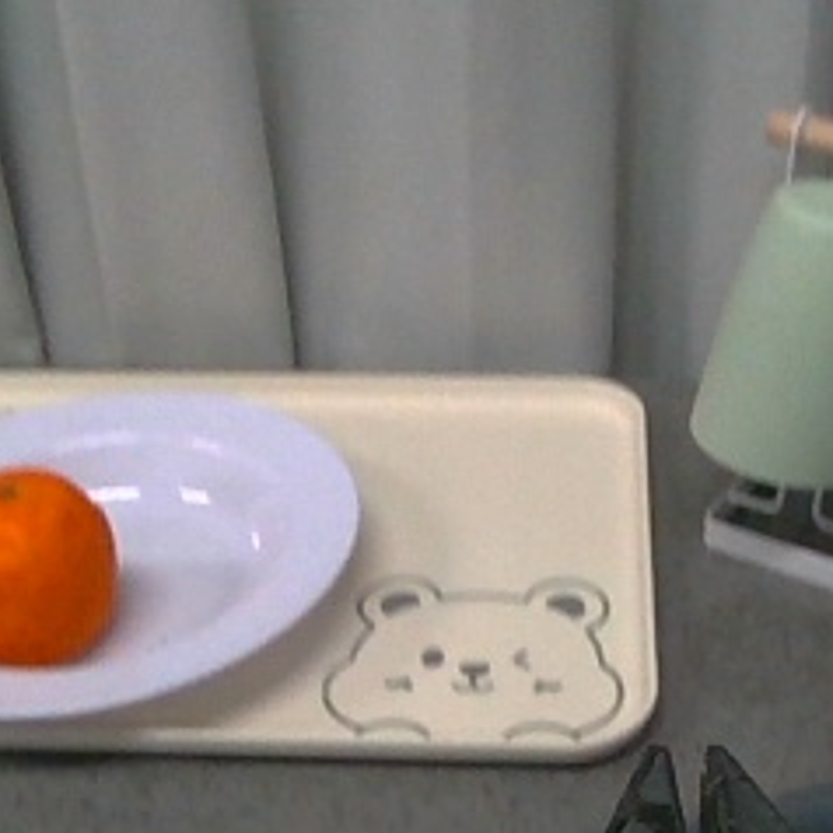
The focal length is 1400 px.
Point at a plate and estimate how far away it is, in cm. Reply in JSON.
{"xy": [232, 509], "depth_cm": 65.9}
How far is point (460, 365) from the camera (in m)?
0.766
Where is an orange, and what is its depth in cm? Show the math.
Position in the image: (15, 551)
Edge pixels: (17, 467), (17, 663)
Apparent size = 663 − 467 = 196 px
Actual size ≈ 7.7 cm
Depth = focal length × actual size ÷ apparent size = 1400 × 7.7 ÷ 196 = 55.0 cm
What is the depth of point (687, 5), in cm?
68.2
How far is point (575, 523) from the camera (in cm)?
65.5
